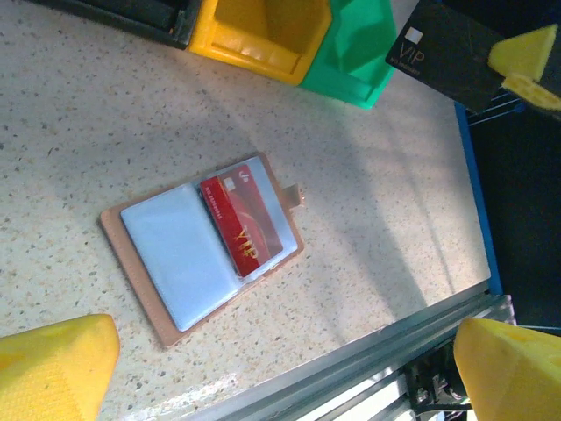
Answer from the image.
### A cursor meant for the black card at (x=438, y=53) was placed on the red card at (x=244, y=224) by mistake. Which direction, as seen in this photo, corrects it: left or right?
right

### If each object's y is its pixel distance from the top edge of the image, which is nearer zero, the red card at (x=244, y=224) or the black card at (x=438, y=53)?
the black card

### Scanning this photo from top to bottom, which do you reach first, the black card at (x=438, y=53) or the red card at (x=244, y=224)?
the black card

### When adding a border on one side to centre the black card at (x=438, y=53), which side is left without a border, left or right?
left

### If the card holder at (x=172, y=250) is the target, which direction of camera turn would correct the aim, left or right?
left

